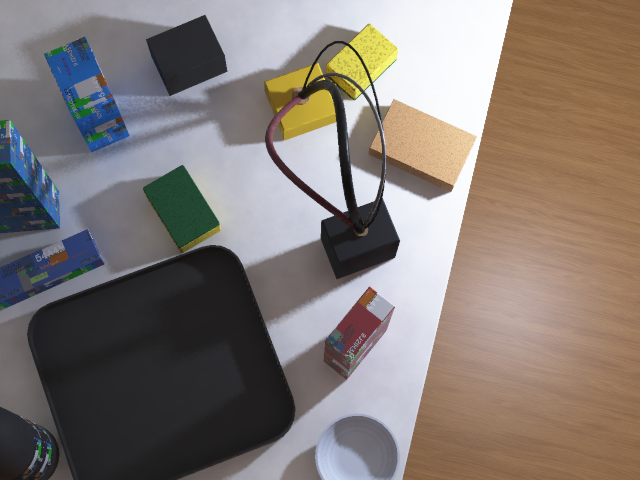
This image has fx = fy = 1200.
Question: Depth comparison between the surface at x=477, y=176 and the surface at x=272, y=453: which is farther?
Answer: The surface at x=477, y=176.

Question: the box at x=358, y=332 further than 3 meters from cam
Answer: No.

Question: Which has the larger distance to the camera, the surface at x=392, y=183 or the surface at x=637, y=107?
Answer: The surface at x=637, y=107.

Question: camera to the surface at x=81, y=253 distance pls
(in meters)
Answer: ~1.67 meters.

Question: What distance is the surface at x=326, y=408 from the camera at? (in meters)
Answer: ~1.66 meters.

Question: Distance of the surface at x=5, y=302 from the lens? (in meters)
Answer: ~1.66 meters.

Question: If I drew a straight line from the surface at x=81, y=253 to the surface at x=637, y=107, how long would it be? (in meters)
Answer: ~1.28 meters.

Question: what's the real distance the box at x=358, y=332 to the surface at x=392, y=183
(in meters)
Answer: ~0.31 meters.

